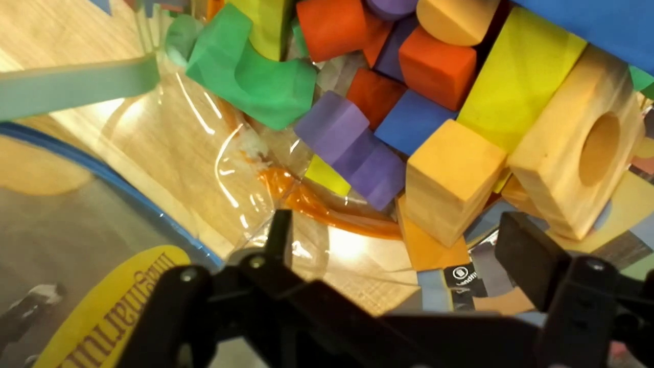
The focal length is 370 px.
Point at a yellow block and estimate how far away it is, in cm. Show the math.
Pixel: (537, 50)
Edges: (487, 60), (550, 99)
Size in pixels = √((550 - 487)² + (99 - 60)²) = 74 px
Physical size ≈ 3.6 cm
Depth = focal length · physical size / size in pixels = 370 · 3.6 / 74 = 18.0 cm
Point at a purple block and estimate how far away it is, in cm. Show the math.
Pixel: (330, 127)
Edges: (310, 147), (352, 104)
Size in pixels = √((352 - 310)² + (147 - 104)²) = 60 px
Physical size ≈ 3.6 cm
Depth = focal length · physical size / size in pixels = 370 · 3.6 / 60 = 22.2 cm
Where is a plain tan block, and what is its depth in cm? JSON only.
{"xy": [568, 160], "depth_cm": 17.3}
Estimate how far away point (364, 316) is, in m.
0.09
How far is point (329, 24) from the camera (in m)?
0.22
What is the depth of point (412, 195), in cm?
22.3
